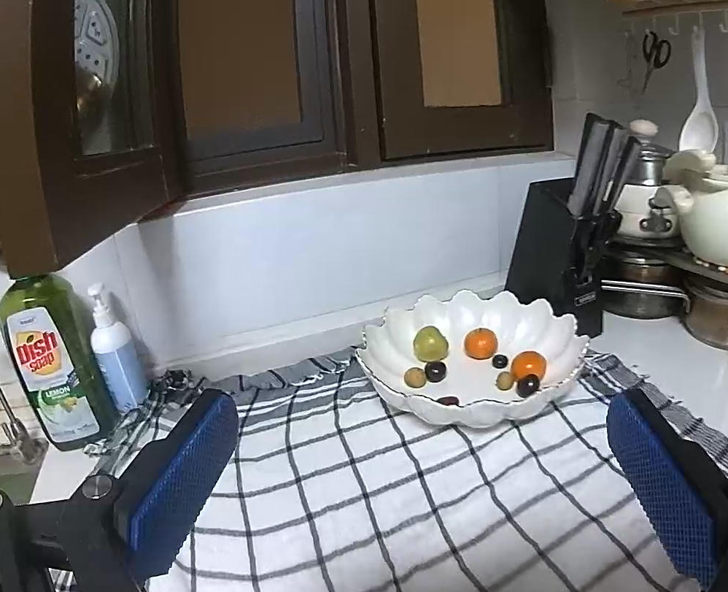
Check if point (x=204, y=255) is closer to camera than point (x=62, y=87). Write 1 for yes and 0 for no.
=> 0
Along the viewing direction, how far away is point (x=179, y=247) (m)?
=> 0.573 metres
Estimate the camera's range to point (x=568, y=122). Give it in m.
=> 0.733 metres
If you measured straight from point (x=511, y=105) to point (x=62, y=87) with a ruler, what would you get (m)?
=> 0.713 metres
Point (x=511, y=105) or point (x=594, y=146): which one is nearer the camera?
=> Point (x=594, y=146)
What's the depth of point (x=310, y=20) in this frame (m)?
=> 0.649 metres
